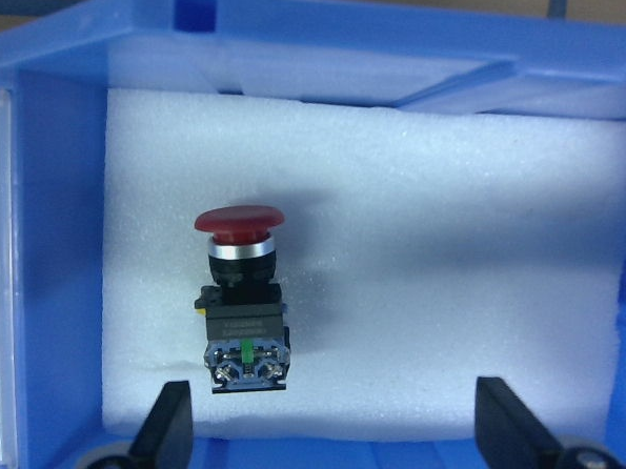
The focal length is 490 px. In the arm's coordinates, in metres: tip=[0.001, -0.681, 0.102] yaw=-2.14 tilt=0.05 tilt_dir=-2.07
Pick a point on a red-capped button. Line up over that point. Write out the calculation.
Red-capped button: pixel (242, 300)
Spot straight below the gripper: (311, 316)
Gap right in the picture ≈ -0.032 m
Gap up in the picture ≈ 0.018 m
Picture right, in the arm's axes = (cos(yaw), sin(yaw)) = (cos(-2.14), sin(-2.14)) = (-0.539, -0.842)
Picture up, in the arm's axes = (-sin(yaw), cos(yaw)) = (0.842, -0.539)
Move = gap right × picture right + gap up × picture up = -0.032 × (-0.539, -0.842) + 0.018 × (0.842, -0.539) = (0.032, 0.017) m
Goal = tip + move = (0.001, -0.681) + (0.032, 0.017) = (0.033, -0.664) m
Distance to move = √(0.032² + 0.017²) = 0.036 m
Lined up already (within 0.02 m)? 0.036 ≥ 0.02, so no
